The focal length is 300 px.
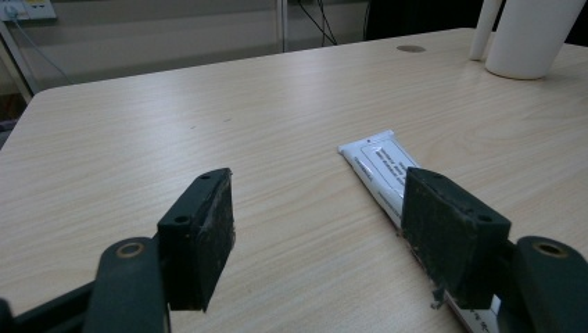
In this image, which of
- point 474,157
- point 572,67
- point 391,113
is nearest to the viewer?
point 474,157

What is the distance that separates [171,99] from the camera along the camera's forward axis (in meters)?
0.341

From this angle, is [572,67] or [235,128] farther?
[572,67]

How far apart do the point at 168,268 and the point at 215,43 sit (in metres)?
1.629

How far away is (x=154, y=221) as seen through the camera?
180 mm

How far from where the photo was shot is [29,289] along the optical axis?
0.143 m

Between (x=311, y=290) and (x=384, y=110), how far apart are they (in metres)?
0.220

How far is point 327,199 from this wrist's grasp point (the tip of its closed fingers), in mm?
85

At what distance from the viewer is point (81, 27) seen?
1.229 metres

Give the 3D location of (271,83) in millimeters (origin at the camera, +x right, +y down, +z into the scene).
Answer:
(-29, -103, 377)

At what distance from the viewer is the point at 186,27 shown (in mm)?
1414

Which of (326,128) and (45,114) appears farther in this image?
(45,114)

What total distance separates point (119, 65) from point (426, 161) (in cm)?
151.7

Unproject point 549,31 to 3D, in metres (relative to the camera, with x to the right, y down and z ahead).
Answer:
(0.289, -0.153, 0.338)

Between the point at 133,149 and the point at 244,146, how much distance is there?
92mm

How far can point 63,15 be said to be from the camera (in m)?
1.185

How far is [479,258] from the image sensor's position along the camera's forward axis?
0.069 metres

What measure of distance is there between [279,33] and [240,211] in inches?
64.49

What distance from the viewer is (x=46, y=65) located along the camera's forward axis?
4.078 feet

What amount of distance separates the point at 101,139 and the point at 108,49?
1327 mm

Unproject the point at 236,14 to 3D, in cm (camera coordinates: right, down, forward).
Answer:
(-28.7, -75.8, 149.5)

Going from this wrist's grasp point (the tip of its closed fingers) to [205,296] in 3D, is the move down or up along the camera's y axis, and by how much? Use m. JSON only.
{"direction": "down", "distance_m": 0.025}

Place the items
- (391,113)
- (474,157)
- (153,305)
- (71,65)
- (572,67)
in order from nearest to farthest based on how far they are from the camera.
(153,305), (474,157), (391,113), (572,67), (71,65)

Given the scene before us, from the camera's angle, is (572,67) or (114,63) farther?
(114,63)

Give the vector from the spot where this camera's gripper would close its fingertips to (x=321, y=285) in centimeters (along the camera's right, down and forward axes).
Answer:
(0.3, 4.9, 3.1)

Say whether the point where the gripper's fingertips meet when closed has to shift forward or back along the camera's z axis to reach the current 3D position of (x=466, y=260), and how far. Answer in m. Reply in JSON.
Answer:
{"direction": "back", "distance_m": 0.043}

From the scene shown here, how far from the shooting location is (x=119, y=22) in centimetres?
128.3
